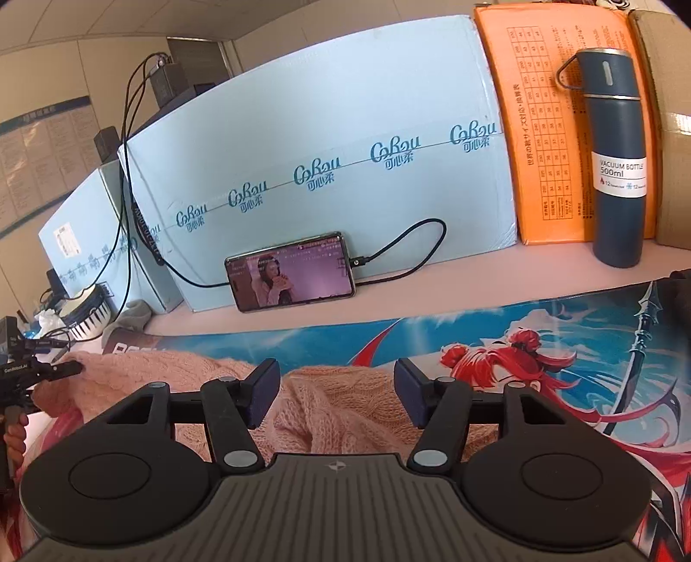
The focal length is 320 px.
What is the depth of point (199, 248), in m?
0.400
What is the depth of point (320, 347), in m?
0.300
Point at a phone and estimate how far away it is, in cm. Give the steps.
Position in the image: (294, 271)
Endpoints: (282, 245), (296, 304)
Size in pixels = √((296 - 282)² + (304 - 245)²) = 61 px
Actual size ≈ 7.2 cm
Distance from the camera = focal length · actual size / size in pixels = 320 · 7.2 / 61 = 37.8 cm
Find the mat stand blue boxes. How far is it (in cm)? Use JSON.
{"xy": [328, 143], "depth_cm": 31.6}
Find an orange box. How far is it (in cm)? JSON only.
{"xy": [540, 121], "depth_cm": 25.9}
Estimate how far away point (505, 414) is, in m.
0.071
